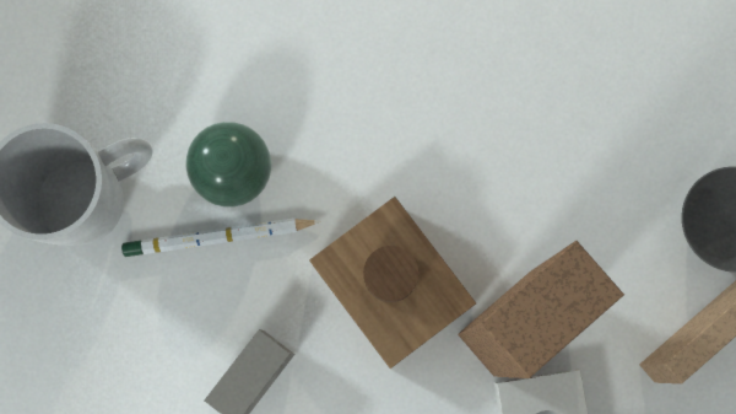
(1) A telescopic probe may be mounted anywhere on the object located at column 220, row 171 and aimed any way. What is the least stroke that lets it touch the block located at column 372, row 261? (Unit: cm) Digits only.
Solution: 5.6
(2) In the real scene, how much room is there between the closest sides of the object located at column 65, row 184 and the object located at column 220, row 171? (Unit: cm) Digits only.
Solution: 2.2
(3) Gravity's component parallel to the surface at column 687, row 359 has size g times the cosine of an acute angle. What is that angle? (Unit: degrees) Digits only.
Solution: 90
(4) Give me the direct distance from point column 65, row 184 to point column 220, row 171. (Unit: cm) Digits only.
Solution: 12.4
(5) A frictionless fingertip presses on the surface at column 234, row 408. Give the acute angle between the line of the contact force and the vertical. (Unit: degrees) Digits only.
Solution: 0
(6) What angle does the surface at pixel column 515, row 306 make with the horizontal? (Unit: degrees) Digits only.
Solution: 0
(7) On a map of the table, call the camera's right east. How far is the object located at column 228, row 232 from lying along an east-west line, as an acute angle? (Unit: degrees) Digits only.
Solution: 8
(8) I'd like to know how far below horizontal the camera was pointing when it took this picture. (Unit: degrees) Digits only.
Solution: 81
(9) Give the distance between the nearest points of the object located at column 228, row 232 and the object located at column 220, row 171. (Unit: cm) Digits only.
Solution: 1.6
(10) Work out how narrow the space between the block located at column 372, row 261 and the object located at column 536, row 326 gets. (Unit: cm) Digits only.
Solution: 0.8
